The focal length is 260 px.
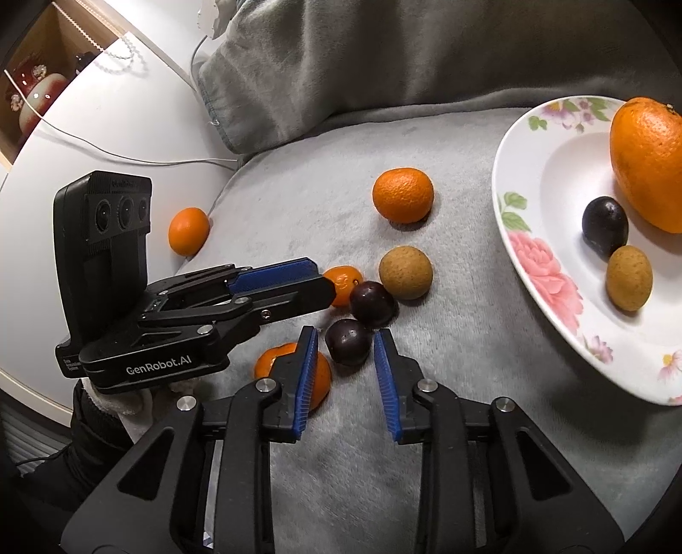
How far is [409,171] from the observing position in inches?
5.65

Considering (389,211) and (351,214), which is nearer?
(389,211)

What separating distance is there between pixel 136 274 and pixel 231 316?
8.4 centimetres

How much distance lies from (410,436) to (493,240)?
0.105 meters

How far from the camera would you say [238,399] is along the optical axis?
0.070 metres

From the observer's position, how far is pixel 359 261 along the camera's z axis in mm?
168

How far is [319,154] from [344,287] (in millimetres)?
195

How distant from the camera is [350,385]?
127 mm

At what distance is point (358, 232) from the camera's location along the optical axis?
181mm

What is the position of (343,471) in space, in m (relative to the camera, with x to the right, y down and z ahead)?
(0.000, 0.099, 0.100)

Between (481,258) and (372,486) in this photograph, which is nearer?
(372,486)

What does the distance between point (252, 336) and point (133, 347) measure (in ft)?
0.188

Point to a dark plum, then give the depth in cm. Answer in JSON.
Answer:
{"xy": [348, 342], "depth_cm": 12.4}

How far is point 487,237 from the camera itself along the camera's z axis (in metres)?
0.125

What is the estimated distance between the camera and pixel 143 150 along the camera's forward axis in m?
0.299

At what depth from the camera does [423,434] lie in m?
0.064

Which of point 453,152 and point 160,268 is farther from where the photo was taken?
point 160,268

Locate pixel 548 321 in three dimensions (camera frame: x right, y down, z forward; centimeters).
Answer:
(9.0, 2.3, 8.7)
